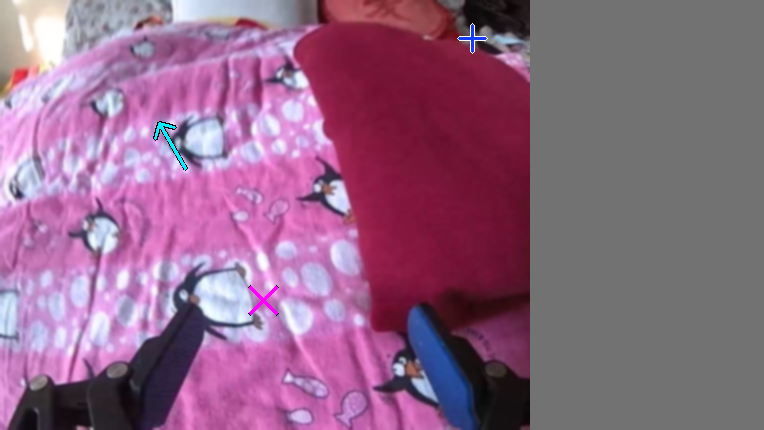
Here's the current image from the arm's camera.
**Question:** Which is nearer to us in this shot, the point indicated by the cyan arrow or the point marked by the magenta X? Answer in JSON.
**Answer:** {"answer": "point marked by the magenta X"}

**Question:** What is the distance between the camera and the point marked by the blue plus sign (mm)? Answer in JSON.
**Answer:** {"answer_mm": 674}

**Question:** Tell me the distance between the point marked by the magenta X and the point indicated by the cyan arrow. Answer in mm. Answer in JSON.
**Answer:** {"answer_mm": 182}

